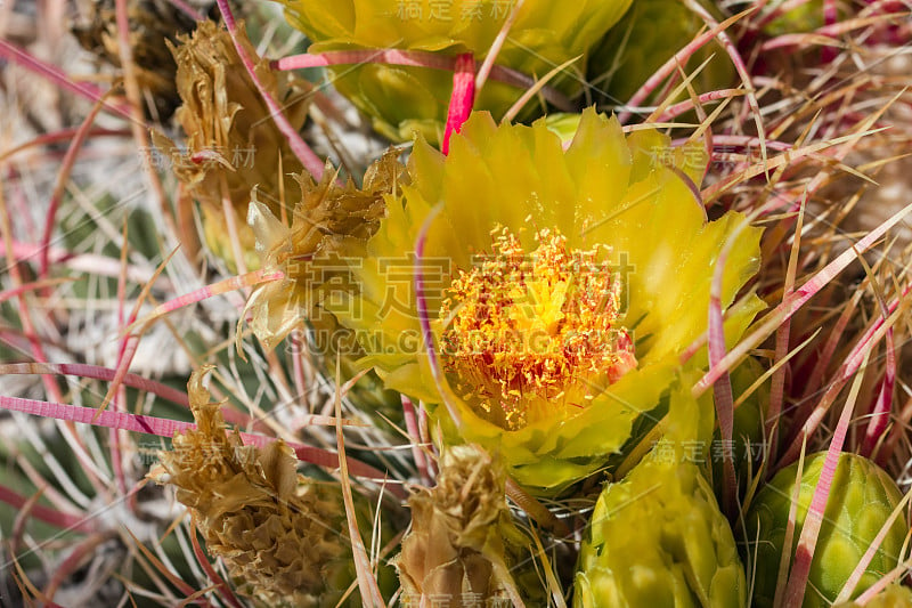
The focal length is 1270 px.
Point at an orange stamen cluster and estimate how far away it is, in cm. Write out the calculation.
Position in the image: (534, 331)
Endpoints: (470, 404), (597, 249)
Size in the image = sqrt((597 - 470)**2 + (404 - 249)**2) = 200 px
True size ~ 2.5 cm
Distance from the camera = focal length * true size / size in the image = 1270 * 2.5 / 200 = 15.9 cm
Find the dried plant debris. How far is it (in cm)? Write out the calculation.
Position in the image: (260, 511)
Endpoints: (189, 383), (353, 605)
Size in the image = sqrt((353 - 189)**2 + (605 - 383)**2) = 276 px
True size ~ 3.2 cm
Distance from the camera = focal length * true size / size in the image = 1270 * 3.2 / 276 = 14.7 cm
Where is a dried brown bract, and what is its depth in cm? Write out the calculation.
Position in the image: (230, 136)
Endpoints: (221, 29), (249, 268)
Size in the image = sqrt((249 - 221)**2 + (268 - 29)**2) = 241 px
True size ~ 3.3 cm
Distance from the camera = focal length * true size / size in the image = 1270 * 3.3 / 241 = 17.4 cm
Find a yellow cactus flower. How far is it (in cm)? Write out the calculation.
Position in the image: (546, 289)
Endpoints: (361, 361), (734, 213)
Size in the image = sqrt((734 - 361)**2 + (361 - 213)**2) = 401 px
True size ~ 4.9 cm
Distance from the camera = focal length * true size / size in the image = 1270 * 4.9 / 401 = 15.5 cm
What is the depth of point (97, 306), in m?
0.199
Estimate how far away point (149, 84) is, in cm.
20.1
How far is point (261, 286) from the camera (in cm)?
15.8
